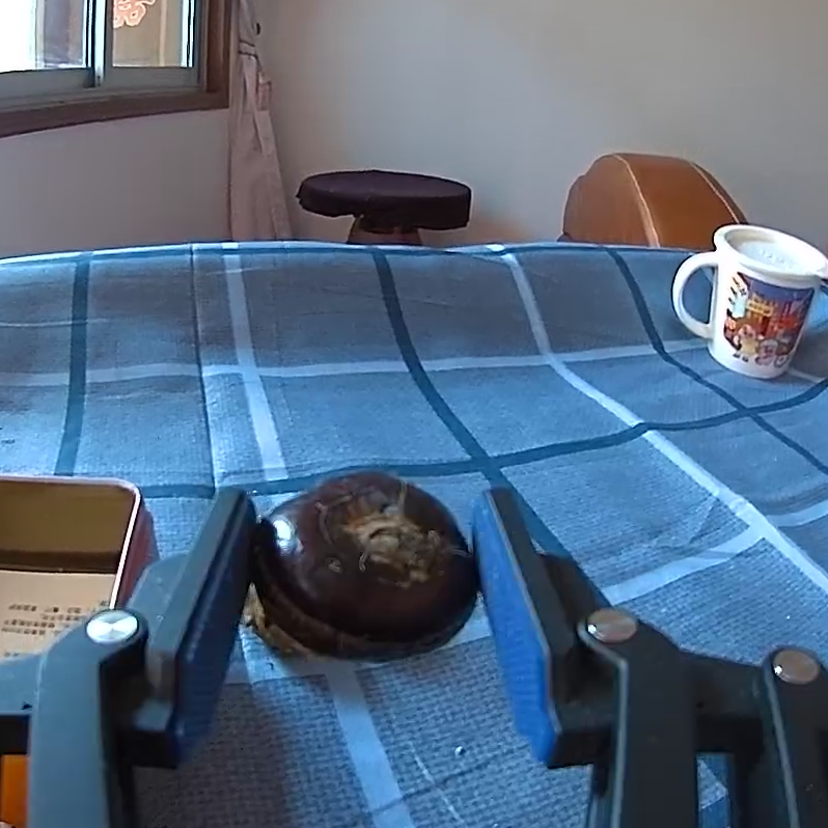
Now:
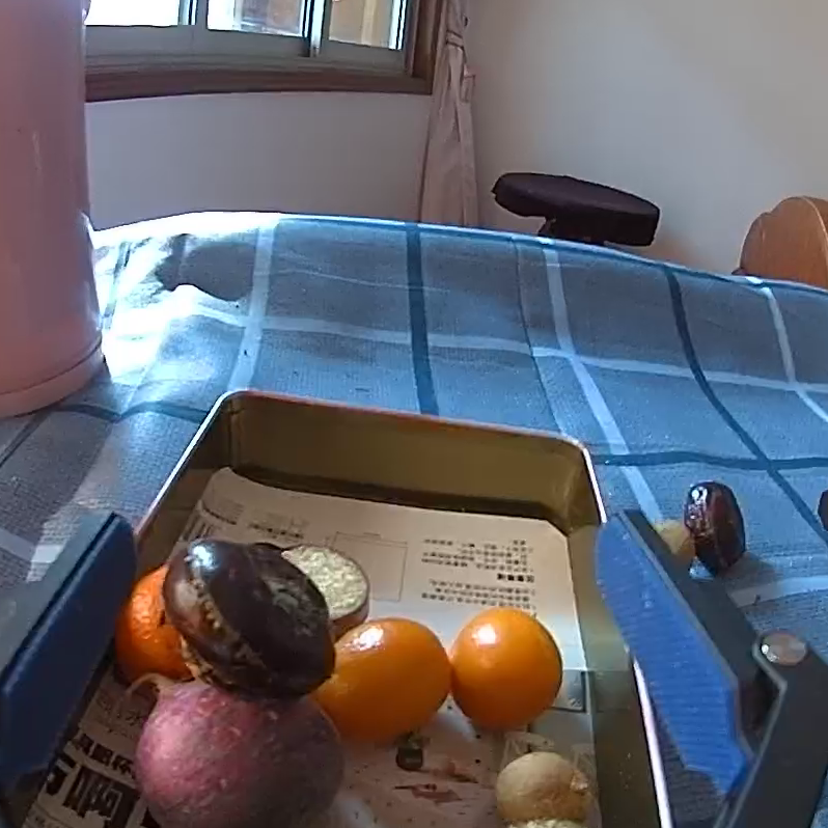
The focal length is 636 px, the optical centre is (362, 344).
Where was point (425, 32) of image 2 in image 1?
[216, 45]
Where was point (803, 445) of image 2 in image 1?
[543, 431]
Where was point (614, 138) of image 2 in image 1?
[420, 125]
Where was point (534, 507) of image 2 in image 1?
hidden
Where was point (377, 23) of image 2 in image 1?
[169, 42]
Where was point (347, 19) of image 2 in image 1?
[141, 42]
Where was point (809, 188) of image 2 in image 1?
[621, 145]
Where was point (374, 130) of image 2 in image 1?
[170, 152]
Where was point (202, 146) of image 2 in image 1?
out of view
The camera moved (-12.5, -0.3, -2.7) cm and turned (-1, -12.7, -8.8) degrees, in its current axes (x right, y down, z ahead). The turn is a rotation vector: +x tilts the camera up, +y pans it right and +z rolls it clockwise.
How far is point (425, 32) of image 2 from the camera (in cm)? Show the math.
Same point in image 1: (216, 45)
Lens distortion: too large to triangulate
Depth ≈ 223.0 cm
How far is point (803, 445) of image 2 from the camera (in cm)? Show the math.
Same point in image 1: (543, 431)
Lens distortion: too large to triangulate
Depth ≈ 34.6 cm
